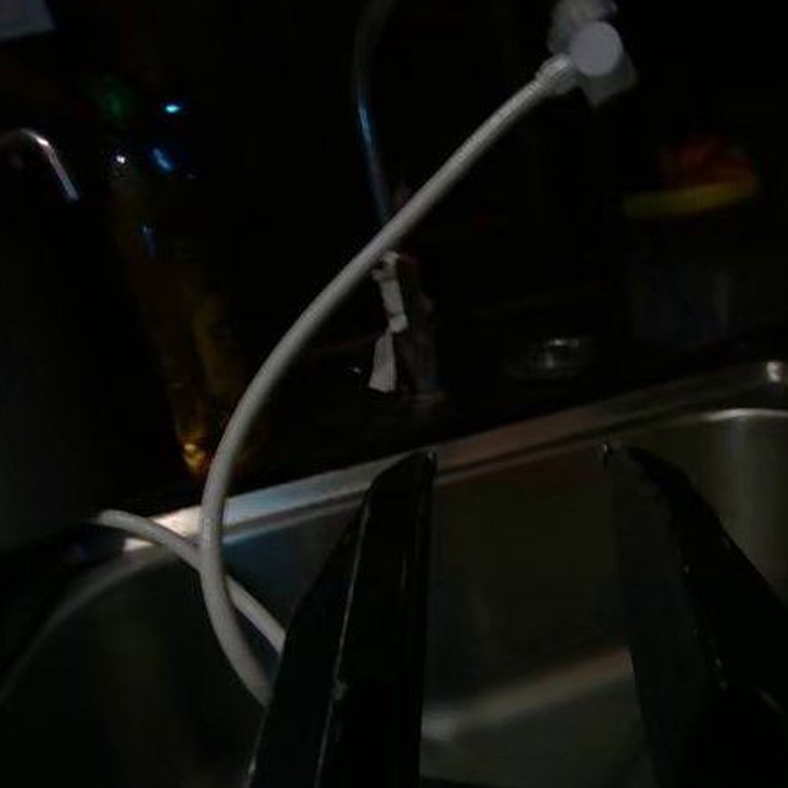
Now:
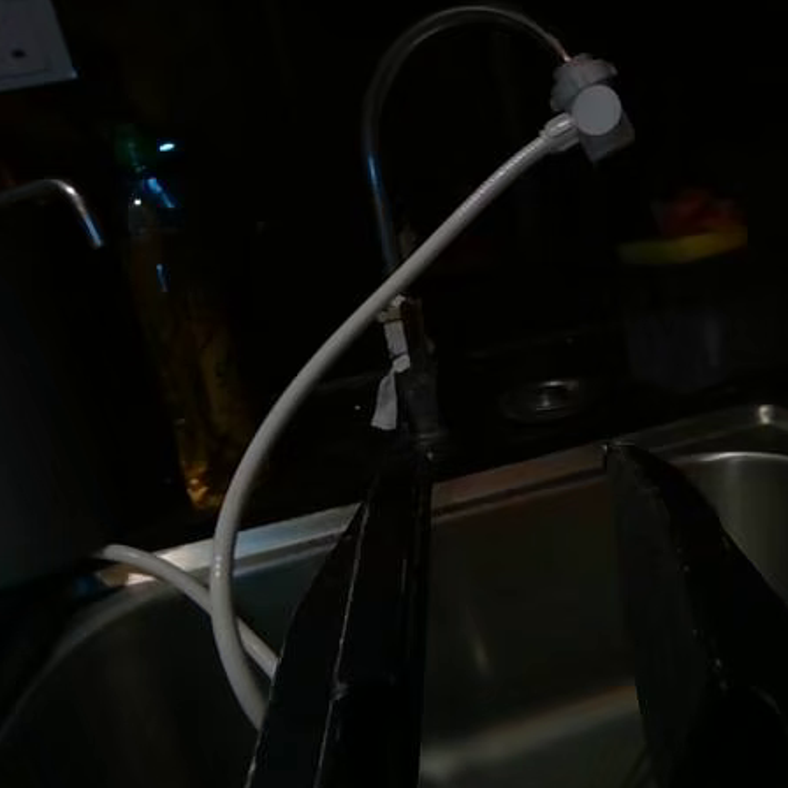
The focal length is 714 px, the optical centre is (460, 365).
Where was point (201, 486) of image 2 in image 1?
[198, 451]
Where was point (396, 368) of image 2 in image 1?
[393, 328]
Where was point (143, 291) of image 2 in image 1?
[129, 251]
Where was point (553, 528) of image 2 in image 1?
[555, 489]
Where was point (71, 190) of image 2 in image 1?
[43, 142]
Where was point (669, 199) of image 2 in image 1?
[675, 148]
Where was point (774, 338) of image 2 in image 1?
[785, 292]
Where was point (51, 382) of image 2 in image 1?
[39, 346]
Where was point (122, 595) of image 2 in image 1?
[121, 560]
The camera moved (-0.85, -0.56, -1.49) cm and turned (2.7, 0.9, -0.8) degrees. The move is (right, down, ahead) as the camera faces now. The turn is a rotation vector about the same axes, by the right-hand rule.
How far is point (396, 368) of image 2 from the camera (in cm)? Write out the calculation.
Same point in image 1: (393, 328)
Lens distortion: small
Corrected for the turn = (393, 328) rotated by (-2.7, -0.9, 0.8) degrees = (382, 361)
Parallax in x = 382 - 396 = -14 px
Pixels from centre = 382 - 460 = -78 px
Depth = (focal length × move right - pixels from centre × move ahead) / parallax = (714 × (-0.85) - (-78) × (-1.49)) / (-14) = (-606.9 - 116.22) / (-14) = -723.12 / (-14) = 51.7 cm
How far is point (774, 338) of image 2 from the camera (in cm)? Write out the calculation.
Same point in image 1: (785, 292)
Lens distortion: small
Corrected for the turn = (785, 292) rotated by (-2.7, -0.9, 0.8) degrees = (771, 331)
Parallax in y = 331 - 338 = -7 px, too small to triangulate
Estimated depth ≈ 57.5 cm
